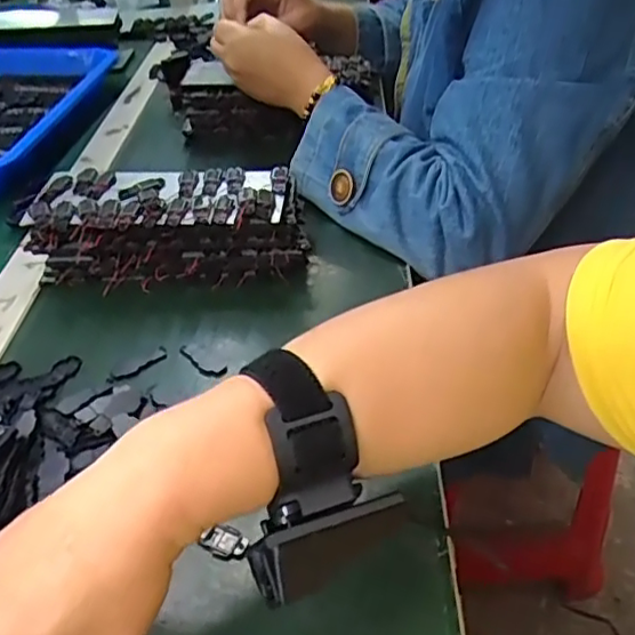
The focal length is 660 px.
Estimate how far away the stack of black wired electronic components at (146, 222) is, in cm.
53.4
